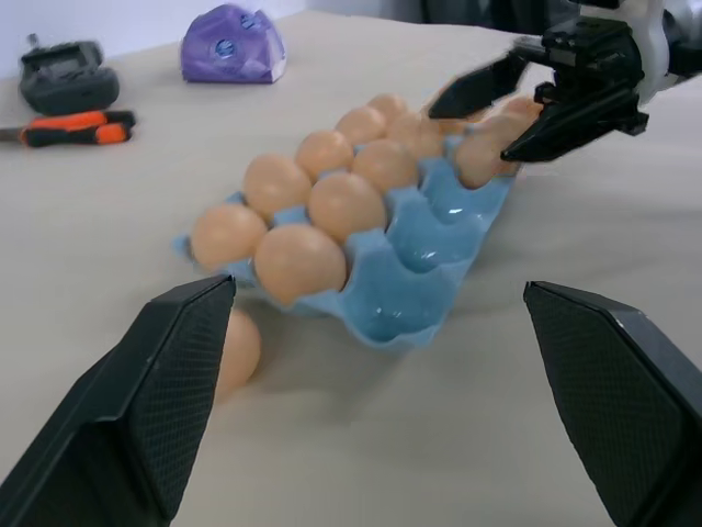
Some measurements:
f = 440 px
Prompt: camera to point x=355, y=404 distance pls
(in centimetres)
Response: roughly 18.3 cm

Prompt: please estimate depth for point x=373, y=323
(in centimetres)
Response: roughly 20.1 cm

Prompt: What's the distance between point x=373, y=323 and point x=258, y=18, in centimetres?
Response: roughly 46.8 cm

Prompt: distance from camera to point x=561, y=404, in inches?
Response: roughly 3.4 in

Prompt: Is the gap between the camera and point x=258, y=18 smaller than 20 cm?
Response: no

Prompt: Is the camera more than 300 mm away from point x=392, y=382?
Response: no

